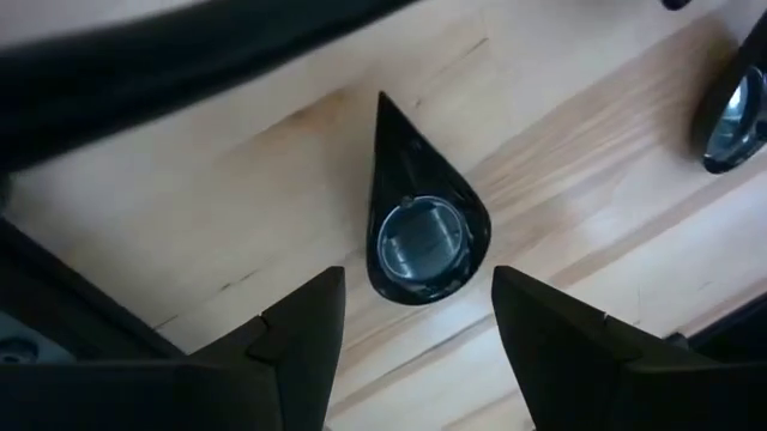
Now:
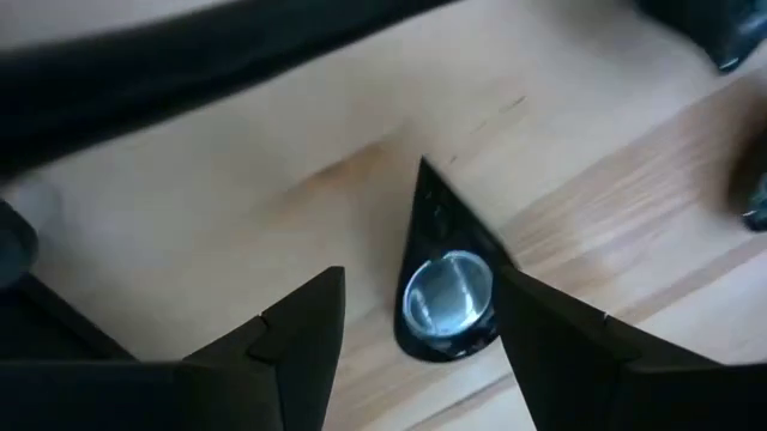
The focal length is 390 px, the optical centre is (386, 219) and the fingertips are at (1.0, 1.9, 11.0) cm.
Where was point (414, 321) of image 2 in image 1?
[388, 265]
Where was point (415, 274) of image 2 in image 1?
[386, 219]
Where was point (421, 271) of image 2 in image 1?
[391, 216]
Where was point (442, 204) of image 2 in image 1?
[408, 147]
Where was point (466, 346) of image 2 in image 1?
[440, 288]
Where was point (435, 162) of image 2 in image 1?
[400, 105]
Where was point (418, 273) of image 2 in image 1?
[389, 218]
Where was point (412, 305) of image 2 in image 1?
[386, 250]
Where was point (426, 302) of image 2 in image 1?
[400, 247]
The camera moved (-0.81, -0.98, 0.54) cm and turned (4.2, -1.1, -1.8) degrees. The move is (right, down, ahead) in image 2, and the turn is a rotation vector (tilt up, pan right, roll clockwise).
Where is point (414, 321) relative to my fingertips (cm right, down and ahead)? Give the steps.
Same point in image 1: (388, 265)
Lens distortion: small
Corrected for the turn = (388, 265) rotated by (-4.2, 1.1, 1.8) degrees = (394, 294)
Shift in y = 294 - 321 = -27 px
Pixels from centre = 294 - 219 = 75 px
Depth = (focal length · move down - pixels from centre · move ahead) / shift = (390 · (-0.98) - 75 · 0.54) / (-27) = (-382.2 - 40.5) / (-27) = -422.7 / (-27) = 15.7 cm
Right of the camera = (x - centre x) · depth / focal length = (414 - 386) · 15.7 / 390 = 1.1 cm
Down from the camera = (y - centre y) · depth / focal length = (321 - 219) · 15.7 / 390 = 4.1 cm
From the fingertips = (right, down, depth) - fingertips = (1.1, 4.1, 15.7) - (1.0, 1.9, 11.0) = (0.1, 2.2, 4.7) cm
Between the fingers? no
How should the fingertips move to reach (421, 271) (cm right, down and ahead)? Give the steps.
Same point in image 1: (391, 216)
Lens distortion: small
Corrected for the turn = (391, 216) rotated by (-4.2, 1.1, 1.8) degrees = (398, 245)
Shift in y = 245 - 271 = -26 px
Pixels from centre = 245 - 219 = 26 px
Depth = (focal length · move down - pixels from centre · move ahead) / shift = (390 · (-0.98) - 26 · 0.54) / (-26) = (-382.2 - 14.04) / (-26) = -396.24 / (-26) = 15.2 cm
Right of the camera = (x - centre x) · depth / focal length = (421 - 386) · 15.2 / 390 = 1.4 cm
Down from the camera = (y - centre y) · depth / focal length = (271 - 219) · 15.2 / 390 = 2.0 cm
From the fingertips = (right, down, depth) - fingertips = (1.4, 2.0, 15.2) - (1.0, 1.9, 11.0) = (0.4, 0.1, 4.2) cm
Between the fingers? no
